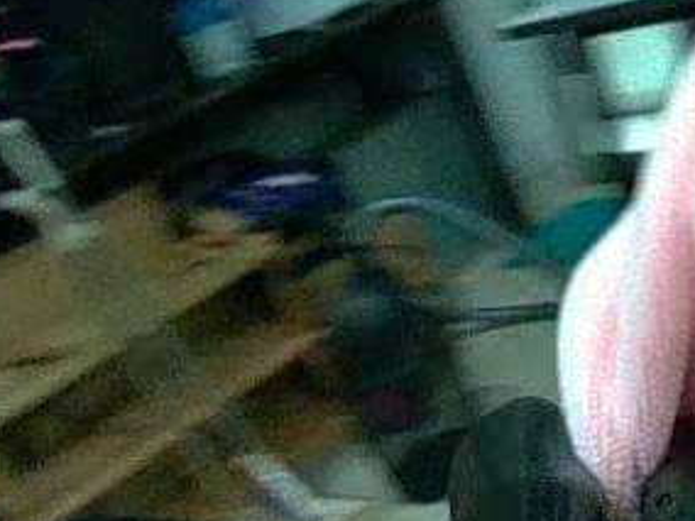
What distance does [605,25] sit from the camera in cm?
97.1

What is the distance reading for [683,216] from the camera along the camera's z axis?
7.3cm

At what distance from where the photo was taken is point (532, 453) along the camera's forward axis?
0.241ft

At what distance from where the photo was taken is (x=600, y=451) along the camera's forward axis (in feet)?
0.25

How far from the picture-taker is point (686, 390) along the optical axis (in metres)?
0.08

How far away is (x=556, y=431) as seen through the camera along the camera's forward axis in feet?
0.25

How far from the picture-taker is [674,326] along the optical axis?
74mm
